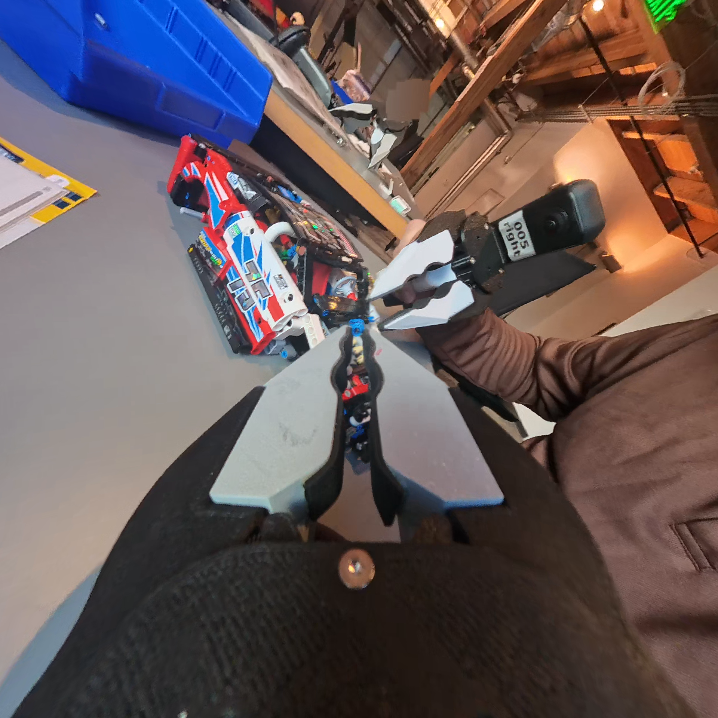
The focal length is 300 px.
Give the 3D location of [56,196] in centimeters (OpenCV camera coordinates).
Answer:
(-17.7, -9.5, 17.6)

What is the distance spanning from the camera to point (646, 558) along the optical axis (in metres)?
0.218

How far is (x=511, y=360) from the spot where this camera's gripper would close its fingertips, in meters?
0.363

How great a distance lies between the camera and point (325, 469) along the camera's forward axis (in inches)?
2.76

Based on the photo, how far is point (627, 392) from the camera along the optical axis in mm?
310

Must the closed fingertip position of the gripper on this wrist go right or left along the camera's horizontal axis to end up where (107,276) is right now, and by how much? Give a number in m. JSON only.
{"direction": "left", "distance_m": 0.139}

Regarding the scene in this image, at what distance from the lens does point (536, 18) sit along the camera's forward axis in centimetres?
265.0

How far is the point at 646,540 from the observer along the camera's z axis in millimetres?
224

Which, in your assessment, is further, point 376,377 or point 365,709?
point 376,377

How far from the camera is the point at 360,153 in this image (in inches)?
27.81

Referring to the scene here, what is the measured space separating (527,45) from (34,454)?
14.066 ft

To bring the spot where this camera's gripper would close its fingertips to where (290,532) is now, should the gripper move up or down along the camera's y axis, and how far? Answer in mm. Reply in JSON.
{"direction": "down", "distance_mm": 48}

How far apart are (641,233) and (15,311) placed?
6661mm

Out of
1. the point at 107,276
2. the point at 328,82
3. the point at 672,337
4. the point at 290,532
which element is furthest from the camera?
the point at 328,82

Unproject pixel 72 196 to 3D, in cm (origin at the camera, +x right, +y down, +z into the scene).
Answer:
(-17.6, -10.0, 18.5)

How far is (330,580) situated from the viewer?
49 mm

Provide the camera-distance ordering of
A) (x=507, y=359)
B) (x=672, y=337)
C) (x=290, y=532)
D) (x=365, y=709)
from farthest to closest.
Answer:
1. (x=507, y=359)
2. (x=672, y=337)
3. (x=290, y=532)
4. (x=365, y=709)

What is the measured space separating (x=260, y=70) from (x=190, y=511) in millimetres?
480

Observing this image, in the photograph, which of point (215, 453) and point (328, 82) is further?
point (328, 82)

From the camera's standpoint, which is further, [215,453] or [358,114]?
[358,114]

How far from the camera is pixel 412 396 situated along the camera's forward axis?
9.1cm

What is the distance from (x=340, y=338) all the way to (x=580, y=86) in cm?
689.5

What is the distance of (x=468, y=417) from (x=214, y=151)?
0.952ft

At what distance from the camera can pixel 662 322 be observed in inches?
93.82

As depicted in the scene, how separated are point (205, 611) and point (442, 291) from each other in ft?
0.830

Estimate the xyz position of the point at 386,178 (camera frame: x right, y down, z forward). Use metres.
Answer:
(0.061, -0.399, 0.667)

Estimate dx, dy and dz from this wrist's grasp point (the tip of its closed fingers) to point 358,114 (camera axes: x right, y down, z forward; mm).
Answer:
(-2, -511, 495)
